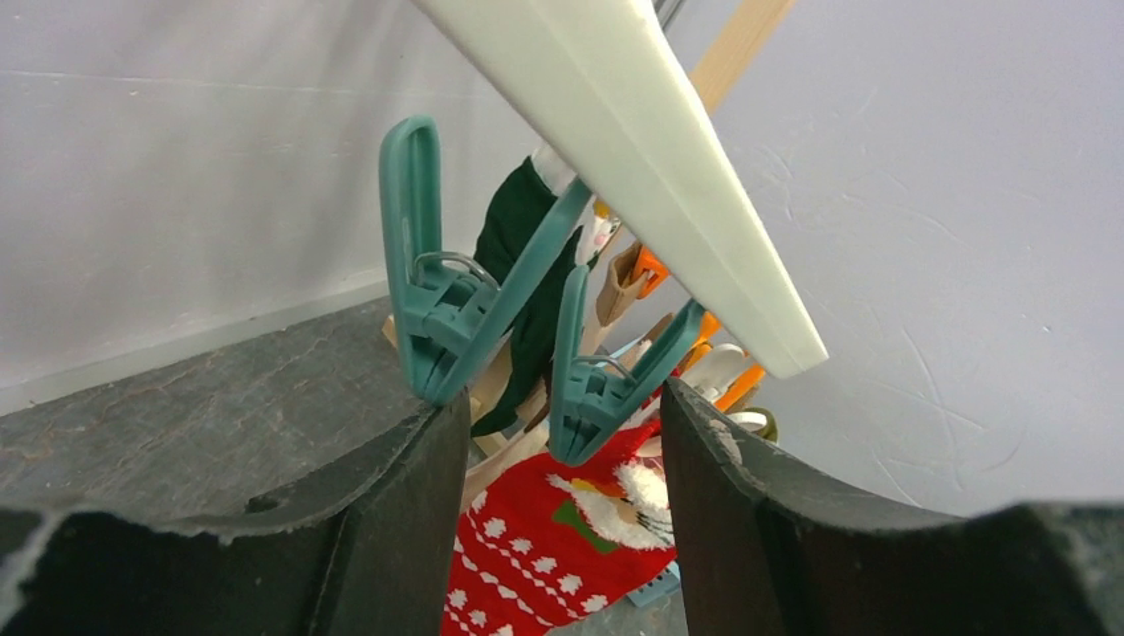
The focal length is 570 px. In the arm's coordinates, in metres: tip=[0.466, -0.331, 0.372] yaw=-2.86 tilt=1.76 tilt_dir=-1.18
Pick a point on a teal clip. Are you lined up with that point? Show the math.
Teal clip: at (603, 384)
Going straight down, the gripper lands at: (563, 391)
Offset right in the picture: about 0.009 m
Offset up in the picture: about 0.001 m
Picture right, in the arm's axes = (cos(yaw), sin(yaw)) = (cos(-2.86), sin(-2.86)) = (-0.961, -0.278)
Picture up, in the arm's axes = (-sin(yaw), cos(yaw)) = (0.278, -0.961)
Move = offset right * picture right + offset up * picture up = 0.009 * (-0.961, -0.278) + 0.001 * (0.278, -0.961) = (-0.008, -0.003) m
Target = tip + move = (0.466, -0.331) + (-0.008, -0.003) = (0.458, -0.334) m
Distance to move = sqrt((-0.008)^2 + (-0.003)^2) = 0.009 m
Lined up (within 0.02 m)? 0.009 < 0.02, so yes
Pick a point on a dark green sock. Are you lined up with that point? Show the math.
Dark green sock: at (517, 217)
Going straight down, the gripper lands at: (563, 391)
Offset right in the picture: about 0.013 m (measured in the arm's xy plane; from this camera angle, the point appears left of the landing spot)
Offset up in the picture: about 0.279 m
Picture right, in the arm's axes = (cos(yaw), sin(yaw)) = (cos(-2.86), sin(-2.86)) = (-0.961, -0.278)
Picture up, in the arm's axes = (-sin(yaw), cos(yaw)) = (0.278, -0.961)
Move = offset right * picture right + offset up * picture up = 0.013 * (-0.961, -0.278) + 0.279 * (0.278, -0.961) = (0.065, -0.272) m
Target = tip + move = (0.466, -0.331) + (0.065, -0.272) = (0.531, -0.603) m
Distance to move = sqrt(0.065^2 + (-0.272)^2) = 0.280 m
Lined up (within 0.02 m)? 0.280 >= 0.02, so no
